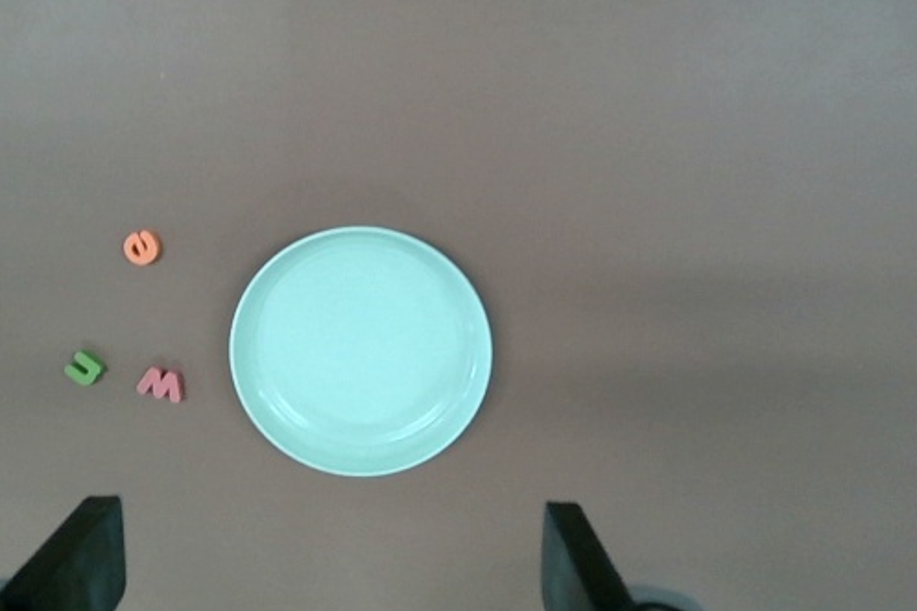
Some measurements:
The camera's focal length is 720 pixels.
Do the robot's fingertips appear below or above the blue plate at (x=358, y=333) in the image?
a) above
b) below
b
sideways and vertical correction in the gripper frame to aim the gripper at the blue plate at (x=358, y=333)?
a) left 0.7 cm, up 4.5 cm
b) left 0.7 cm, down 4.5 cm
b
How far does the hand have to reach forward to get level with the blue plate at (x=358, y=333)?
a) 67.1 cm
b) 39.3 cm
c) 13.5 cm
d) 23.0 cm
b
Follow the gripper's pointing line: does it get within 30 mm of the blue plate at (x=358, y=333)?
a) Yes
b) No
b
